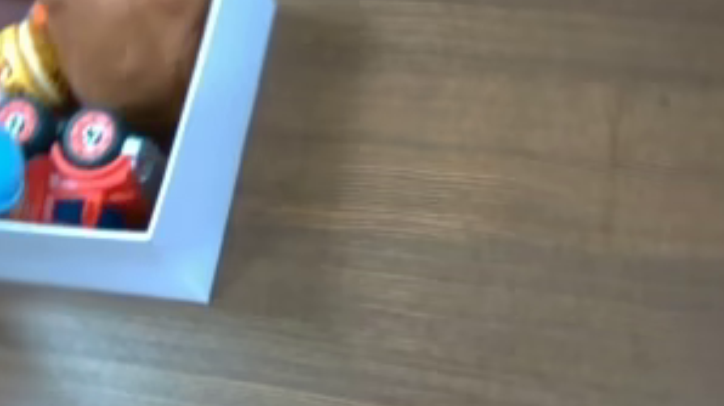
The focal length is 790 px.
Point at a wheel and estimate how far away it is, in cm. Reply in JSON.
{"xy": [93, 139], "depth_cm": 38.1}
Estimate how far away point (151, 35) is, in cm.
39.4
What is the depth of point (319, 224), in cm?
41.6
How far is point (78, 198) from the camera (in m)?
0.380
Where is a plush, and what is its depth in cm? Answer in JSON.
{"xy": [120, 6], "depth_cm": 40.0}
